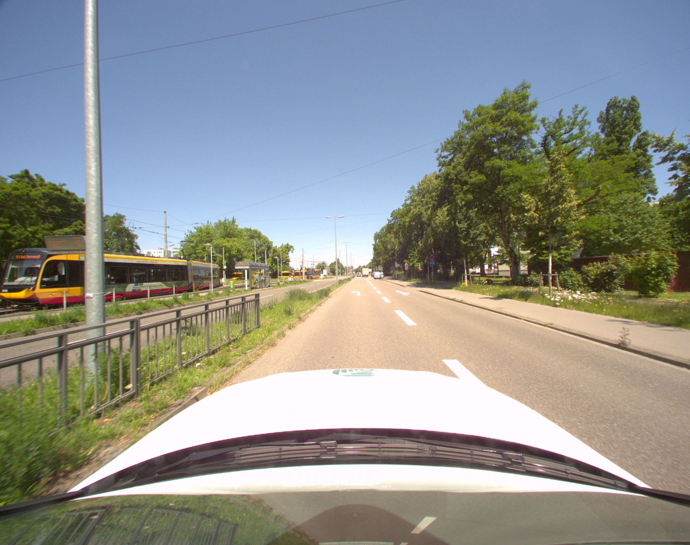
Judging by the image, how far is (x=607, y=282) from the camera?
13.5 m

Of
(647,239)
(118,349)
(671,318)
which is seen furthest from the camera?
(647,239)

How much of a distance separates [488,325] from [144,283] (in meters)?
24.2

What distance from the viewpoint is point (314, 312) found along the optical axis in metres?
10.3

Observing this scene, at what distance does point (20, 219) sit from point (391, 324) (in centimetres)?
4800

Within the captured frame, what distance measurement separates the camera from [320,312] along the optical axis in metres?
10.2

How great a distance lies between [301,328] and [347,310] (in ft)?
11.5

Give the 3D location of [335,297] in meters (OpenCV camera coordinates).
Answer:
(-0.93, 1.69, 16.65)

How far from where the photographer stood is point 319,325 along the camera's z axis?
760 centimetres

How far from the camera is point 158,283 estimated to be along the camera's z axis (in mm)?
22073

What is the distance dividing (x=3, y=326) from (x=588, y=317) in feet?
57.7

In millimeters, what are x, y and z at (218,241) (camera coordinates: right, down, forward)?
(-39827, -8689, 78026)

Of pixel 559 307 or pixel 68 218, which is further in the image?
pixel 68 218

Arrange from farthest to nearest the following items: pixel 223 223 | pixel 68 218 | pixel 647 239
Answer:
pixel 223 223, pixel 68 218, pixel 647 239

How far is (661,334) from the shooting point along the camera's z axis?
18.3 feet

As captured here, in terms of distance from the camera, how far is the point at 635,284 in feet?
37.7

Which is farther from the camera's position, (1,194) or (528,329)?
(1,194)

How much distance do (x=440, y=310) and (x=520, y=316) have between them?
9.00 feet

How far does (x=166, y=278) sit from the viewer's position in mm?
23323

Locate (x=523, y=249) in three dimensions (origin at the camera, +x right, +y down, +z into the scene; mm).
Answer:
(13384, -1648, 19872)

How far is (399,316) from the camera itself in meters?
8.99

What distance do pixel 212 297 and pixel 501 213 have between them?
2461 cm
